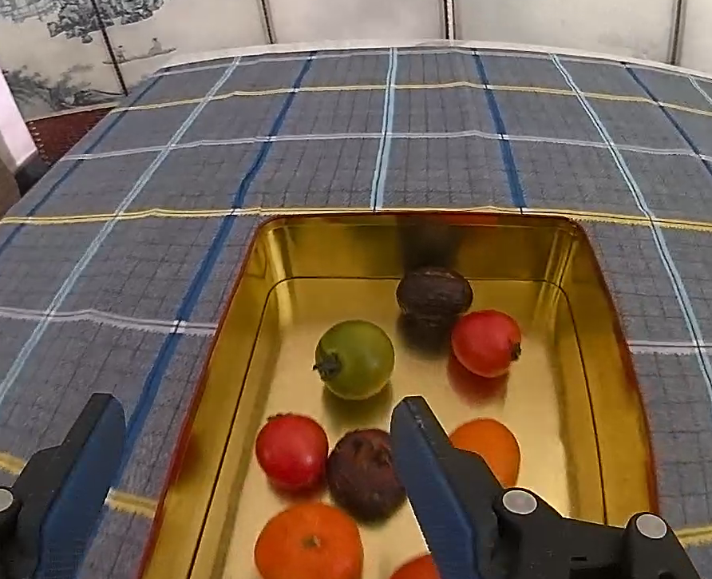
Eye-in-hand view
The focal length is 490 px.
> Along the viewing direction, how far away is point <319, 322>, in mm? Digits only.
266
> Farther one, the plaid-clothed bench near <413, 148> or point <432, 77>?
point <432, 77>
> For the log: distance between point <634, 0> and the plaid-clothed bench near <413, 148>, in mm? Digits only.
748
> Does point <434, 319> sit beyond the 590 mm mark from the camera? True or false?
false
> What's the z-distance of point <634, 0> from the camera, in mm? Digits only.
716
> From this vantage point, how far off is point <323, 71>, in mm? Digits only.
519
